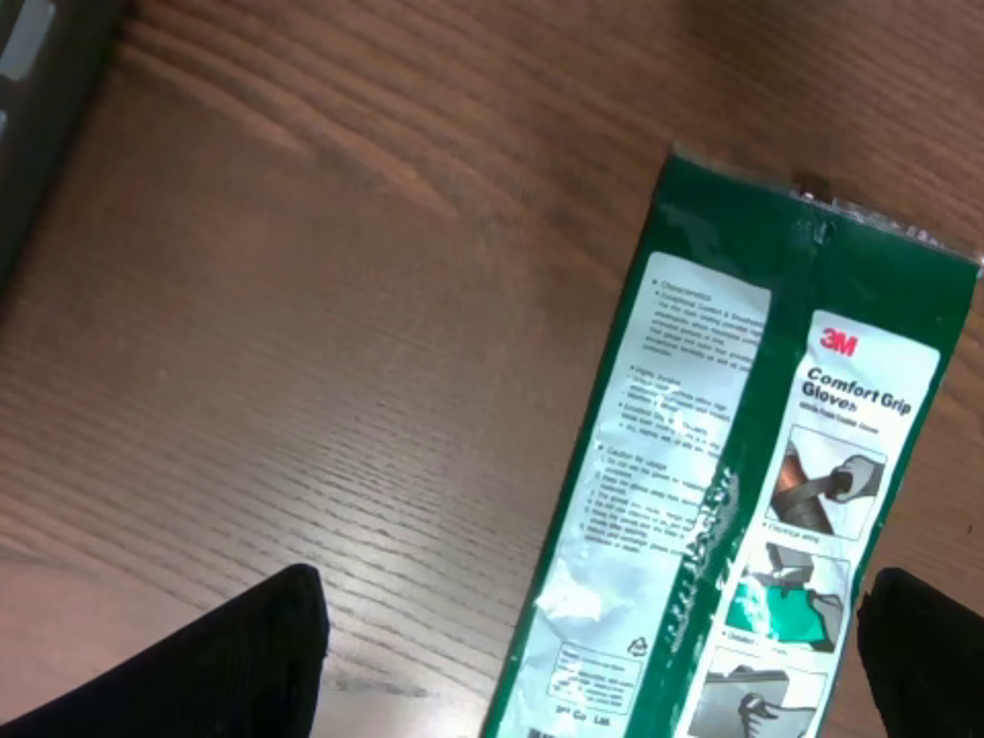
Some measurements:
> Report the distance the green glove pack seen at x=792, y=314 lies ahead of the fingertips along the gripper's heading. Use centimeters. A rough figure will do. Say it as you would aloud.
Eighteen centimetres.
> With respect to the gripper, is the green glove pack seen at x=792, y=314 located on the left or on the right?
Right.
